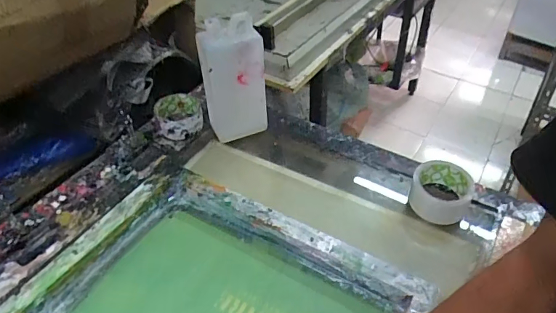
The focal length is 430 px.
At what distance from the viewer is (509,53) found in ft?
7.196

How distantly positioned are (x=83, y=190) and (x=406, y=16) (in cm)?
134.5

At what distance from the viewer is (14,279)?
601 mm

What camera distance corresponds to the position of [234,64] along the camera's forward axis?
0.692 metres

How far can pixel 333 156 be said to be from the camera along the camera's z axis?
2.502 ft

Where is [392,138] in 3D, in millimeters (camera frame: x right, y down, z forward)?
(546, -84, 1971)

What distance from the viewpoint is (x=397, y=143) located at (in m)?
1.989

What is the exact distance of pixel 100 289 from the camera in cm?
58.7

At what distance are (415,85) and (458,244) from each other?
5.219ft

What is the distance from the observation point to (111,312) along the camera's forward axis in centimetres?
56.3

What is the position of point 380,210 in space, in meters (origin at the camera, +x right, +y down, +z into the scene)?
(0.174, 0.090, 0.704)

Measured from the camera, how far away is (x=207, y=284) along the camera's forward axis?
0.576 metres

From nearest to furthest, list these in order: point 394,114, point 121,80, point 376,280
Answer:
point 376,280 → point 121,80 → point 394,114

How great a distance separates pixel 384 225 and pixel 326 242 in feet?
0.438

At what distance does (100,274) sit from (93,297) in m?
0.033

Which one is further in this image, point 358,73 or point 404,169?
point 358,73

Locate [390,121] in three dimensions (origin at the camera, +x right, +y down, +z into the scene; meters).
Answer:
(0.540, -0.165, 1.989)

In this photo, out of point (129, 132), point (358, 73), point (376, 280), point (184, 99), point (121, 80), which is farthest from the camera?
point (358, 73)

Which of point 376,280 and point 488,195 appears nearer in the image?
point 376,280

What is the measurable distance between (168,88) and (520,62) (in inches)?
78.11

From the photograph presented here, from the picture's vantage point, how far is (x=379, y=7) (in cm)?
129.1

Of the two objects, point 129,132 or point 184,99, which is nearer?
point 129,132

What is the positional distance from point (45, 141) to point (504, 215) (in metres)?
0.881
